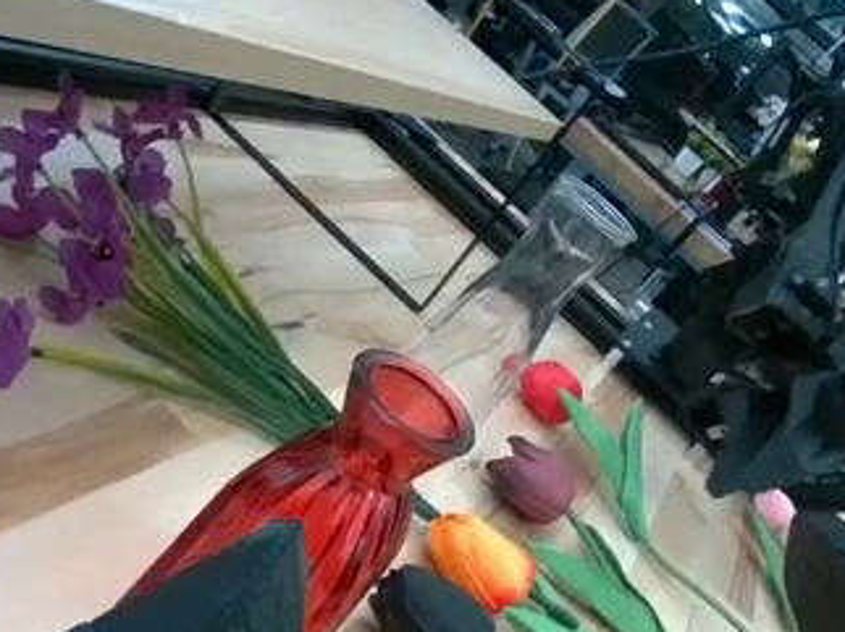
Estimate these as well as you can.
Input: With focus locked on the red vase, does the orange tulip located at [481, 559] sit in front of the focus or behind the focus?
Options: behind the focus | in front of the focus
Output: behind the focus
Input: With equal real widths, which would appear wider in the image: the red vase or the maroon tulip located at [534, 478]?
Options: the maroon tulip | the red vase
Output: the red vase
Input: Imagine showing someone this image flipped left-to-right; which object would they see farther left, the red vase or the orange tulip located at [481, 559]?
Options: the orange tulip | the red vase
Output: the orange tulip
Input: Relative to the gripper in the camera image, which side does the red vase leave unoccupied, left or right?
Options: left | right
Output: right
